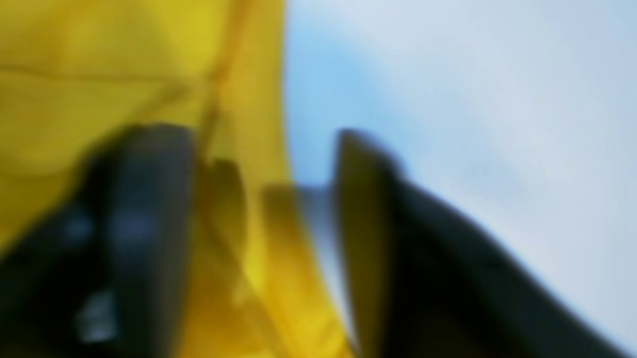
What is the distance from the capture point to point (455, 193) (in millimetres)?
169

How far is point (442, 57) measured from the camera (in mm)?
166

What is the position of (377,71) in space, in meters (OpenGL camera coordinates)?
(0.015, 0.029, -0.165)

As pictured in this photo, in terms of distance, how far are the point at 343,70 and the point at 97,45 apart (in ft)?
0.214

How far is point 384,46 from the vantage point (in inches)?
6.48

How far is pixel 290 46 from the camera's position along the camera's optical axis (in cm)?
15.9

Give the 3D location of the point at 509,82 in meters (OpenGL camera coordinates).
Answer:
(0.051, 0.026, -0.167)

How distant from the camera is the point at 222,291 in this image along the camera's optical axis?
0.476 ft

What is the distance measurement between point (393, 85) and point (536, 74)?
3.8 centimetres

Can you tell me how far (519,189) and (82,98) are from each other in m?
0.120

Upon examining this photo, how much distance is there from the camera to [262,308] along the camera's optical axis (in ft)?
0.482

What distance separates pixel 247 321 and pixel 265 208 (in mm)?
29

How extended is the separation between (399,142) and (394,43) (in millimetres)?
27

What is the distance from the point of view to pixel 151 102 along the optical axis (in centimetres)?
14.3

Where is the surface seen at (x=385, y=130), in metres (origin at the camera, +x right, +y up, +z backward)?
(0.018, 0.013, -0.167)

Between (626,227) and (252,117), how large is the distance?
11.0 centimetres

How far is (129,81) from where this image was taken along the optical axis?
142 mm

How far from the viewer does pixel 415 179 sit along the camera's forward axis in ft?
0.553
